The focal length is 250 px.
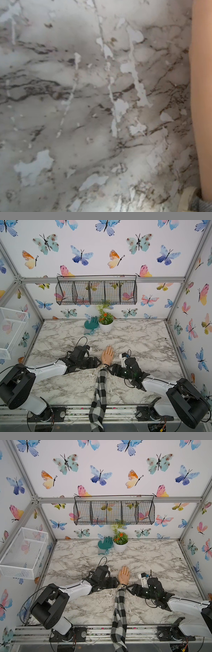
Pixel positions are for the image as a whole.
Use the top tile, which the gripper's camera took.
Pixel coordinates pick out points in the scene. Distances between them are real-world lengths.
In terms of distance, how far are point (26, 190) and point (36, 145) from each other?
0.77 inches

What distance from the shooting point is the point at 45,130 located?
131mm

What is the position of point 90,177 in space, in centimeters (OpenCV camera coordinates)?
(-0.7, 3.5, 13.6)

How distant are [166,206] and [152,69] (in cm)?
8.0

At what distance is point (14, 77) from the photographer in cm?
12.8

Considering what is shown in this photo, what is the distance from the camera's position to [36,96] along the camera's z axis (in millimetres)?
131

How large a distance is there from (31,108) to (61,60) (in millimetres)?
26

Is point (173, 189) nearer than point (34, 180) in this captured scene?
No

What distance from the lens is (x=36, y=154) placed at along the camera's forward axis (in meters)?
0.13

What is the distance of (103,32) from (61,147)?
0.06m

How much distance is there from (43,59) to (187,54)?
8.6 centimetres

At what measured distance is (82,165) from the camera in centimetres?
13.5

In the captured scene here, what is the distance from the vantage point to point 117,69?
14.3 centimetres

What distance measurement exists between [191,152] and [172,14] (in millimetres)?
85

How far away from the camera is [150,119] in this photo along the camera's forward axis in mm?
147

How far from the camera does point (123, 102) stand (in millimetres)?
143

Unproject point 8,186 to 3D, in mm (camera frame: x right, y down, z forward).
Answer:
(-40, 34, 126)

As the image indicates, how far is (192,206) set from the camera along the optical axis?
0.434 feet

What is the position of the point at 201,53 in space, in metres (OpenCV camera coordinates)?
(0.050, -0.026, 0.122)
